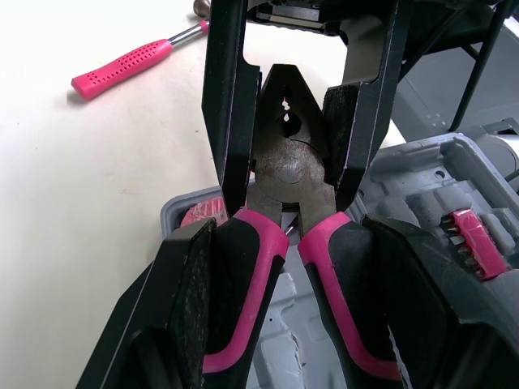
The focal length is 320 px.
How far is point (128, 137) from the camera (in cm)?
26.7
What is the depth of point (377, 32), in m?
0.09
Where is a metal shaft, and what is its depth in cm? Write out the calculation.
Pixel: (186, 34)
Edge pixels: (170, 43), (201, 28)
Size in pixels = √((201 − 170)² + (43 − 28)²) = 34 px
True size ≈ 3.7 cm
Depth = focal length × true size ÷ size in pixels = 320 × 3.7 ÷ 34 = 34.8 cm
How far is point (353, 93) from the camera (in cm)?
9.0
